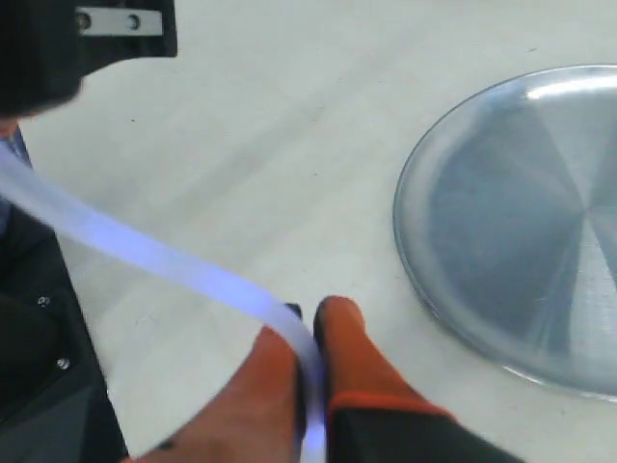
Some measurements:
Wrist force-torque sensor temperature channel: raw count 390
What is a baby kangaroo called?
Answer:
A joey
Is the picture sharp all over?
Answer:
No, the image is somewhat soft, and the parts closest to the camera are blurry.
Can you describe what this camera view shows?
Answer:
A round, shiny metal plate or tray rests on a pale surface at the right. The gripper's fingers reach in from the bottom, and dark parts with metal fasteners are at the left. A curved, pale bluish-violet strip sweeps across the view from the left down to the fingers.
Does the gap between the lens and the plate seen at (511, 222) exceed 480 mm? Format: JSON
Answer:
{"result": false}
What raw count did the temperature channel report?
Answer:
390
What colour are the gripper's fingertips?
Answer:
Reddish orange
